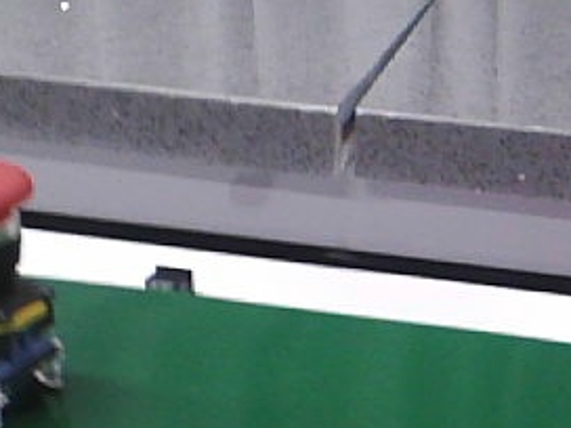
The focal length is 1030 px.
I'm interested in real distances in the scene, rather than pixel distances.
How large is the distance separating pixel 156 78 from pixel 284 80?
7.0 centimetres

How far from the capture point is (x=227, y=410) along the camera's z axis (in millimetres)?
338

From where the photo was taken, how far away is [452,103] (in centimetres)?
55.2

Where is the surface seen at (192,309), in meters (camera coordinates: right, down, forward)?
(-0.035, 0.036, 0.398)

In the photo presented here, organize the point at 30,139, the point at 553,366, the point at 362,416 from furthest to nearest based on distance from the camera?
1. the point at 30,139
2. the point at 553,366
3. the point at 362,416

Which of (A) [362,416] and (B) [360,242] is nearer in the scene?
(A) [362,416]

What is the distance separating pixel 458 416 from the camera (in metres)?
0.333

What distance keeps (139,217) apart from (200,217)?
0.124 feet

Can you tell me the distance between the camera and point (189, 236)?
61.4cm

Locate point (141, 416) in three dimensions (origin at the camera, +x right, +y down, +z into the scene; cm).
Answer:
(-4.5, 6.5, 33.4)

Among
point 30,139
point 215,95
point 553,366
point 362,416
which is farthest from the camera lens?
point 30,139

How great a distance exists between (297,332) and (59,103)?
0.258 m

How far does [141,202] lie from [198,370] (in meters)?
0.266

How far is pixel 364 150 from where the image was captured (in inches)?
21.49

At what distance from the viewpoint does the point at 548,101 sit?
56.0 centimetres

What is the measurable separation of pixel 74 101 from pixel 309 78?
0.423 ft

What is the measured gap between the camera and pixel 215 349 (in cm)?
37.1

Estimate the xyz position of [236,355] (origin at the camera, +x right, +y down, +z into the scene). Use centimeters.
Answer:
(-1.7, 5.0, 36.7)

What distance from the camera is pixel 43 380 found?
33.7cm

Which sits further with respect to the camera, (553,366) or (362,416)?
(553,366)

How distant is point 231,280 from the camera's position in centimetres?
57.2

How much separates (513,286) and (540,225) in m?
0.042
